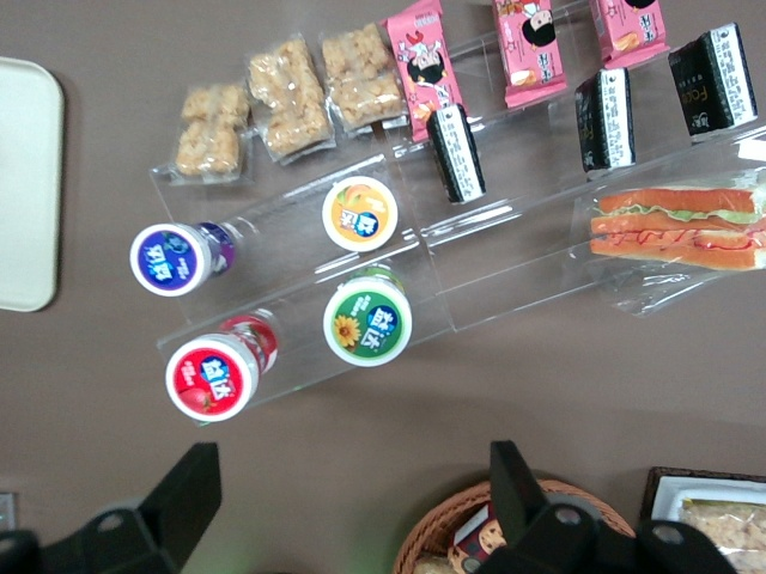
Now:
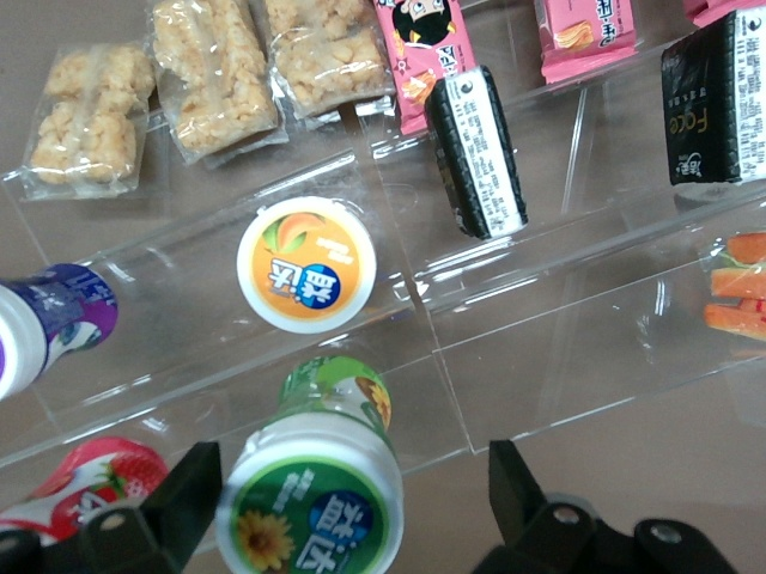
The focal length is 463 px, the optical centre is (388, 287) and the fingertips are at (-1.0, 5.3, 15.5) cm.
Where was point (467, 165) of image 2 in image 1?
[449, 159]
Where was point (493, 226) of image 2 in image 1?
[465, 194]
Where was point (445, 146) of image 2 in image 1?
[437, 148]
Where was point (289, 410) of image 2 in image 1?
[355, 277]
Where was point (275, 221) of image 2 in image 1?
[344, 189]
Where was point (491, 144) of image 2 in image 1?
[463, 147]
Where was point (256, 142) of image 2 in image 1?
[314, 147]
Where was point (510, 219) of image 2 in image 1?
[475, 190]
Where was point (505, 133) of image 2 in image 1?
[472, 141]
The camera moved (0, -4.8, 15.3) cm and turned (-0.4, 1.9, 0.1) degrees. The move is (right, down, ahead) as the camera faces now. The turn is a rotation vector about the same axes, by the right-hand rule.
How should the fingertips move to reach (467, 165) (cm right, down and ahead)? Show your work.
In image 1: (449, 159)
Lens distortion: small
With the camera's turn undone = (449, 159) rotated by (0.4, -1.9, -0.1) degrees = (433, 156)
Disparity in x = 433 − 467 = -34 px
Pixels from centre = 433 − 388 = 45 px
Depth = (focal length × move right − pixels from centre × move ahead) ÷ disparity = (463 × 0 − 45 × 15.3) ÷ (-34) = (0 − 688.5) ÷ (-34) = -688.5 ÷ (-34) = 20.2 cm
Right of the camera = (x − centre x) × depth ÷ focal length = (467 − 388) × 20.2 ÷ 463 = 3.4 cm
Down from the camera = (y − centre y) × depth ÷ focal length = (165 − 287) × 20.2 ÷ 463 = -5.3 cm
From the fingertips = (right, down, depth) − fingertips = (3.4, -5.3, 20.2) − (-1.0, 5.3, 15.5) = (4.4, -10.6, 4.7) cm
Would closing now pinch that exact spot? no
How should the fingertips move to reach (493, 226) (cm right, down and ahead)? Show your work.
In image 1: (465, 194)
Lens distortion: small
With the camera's turn undone = (465, 194) rotated by (0.4, -1.9, -0.1) degrees = (449, 191)
Disparity in x = 449 − 493 = -44 px
Pixels from centre = 449 − 388 = 61 px
Depth = (focal length × move right − pixels from centre × move ahead) ÷ disparity = (463 × 0 − 61 × 15.3) ÷ (-44) = (0 − 933.3) ÷ (-44) = -933.3 ÷ (-44) = 21.2 cm
Right of the camera = (x − centre x) × depth ÷ focal length = (493 − 388) × 21.2 ÷ 463 = 4.8 cm
Down from the camera = (y − centre y) × depth ÷ focal length = (226 − 287) × 21.2 ÷ 463 = -2.8 cm
From the fingertips = (right, down, depth) − fingertips = (4.8, -2.8, 21.2) − (-1.0, 5.3, 15.5) = (5.8, -8.1, 5.7) cm
Would closing now pinch that exact spot? no
